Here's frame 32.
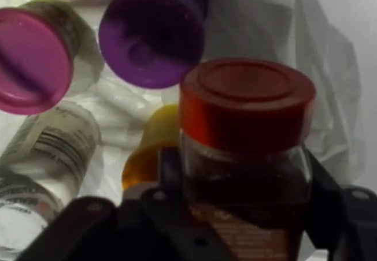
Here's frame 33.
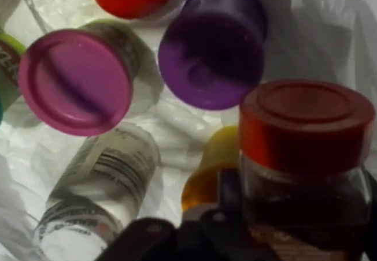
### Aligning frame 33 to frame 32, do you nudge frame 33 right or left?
Left.

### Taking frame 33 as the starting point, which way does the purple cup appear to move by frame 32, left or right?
Left.

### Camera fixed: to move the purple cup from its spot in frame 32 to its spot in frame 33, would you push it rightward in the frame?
Yes.

